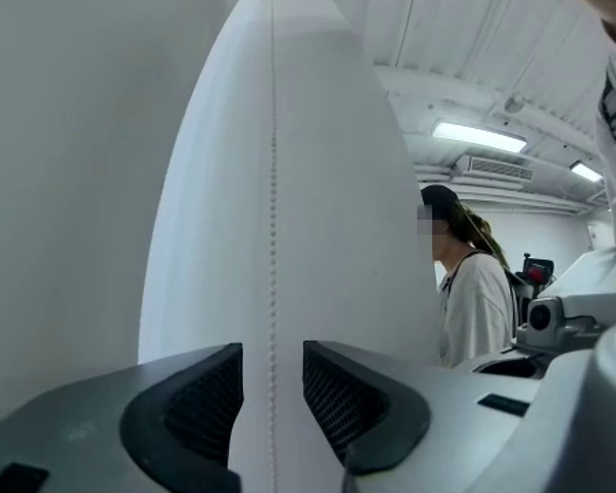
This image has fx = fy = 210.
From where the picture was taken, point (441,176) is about 234 centimeters away.
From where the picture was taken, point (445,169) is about 235 centimeters away.
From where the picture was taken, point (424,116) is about 167 centimeters away.
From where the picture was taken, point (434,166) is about 235 centimeters away.
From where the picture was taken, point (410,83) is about 125 centimeters away.
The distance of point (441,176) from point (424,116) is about 92 centimeters.
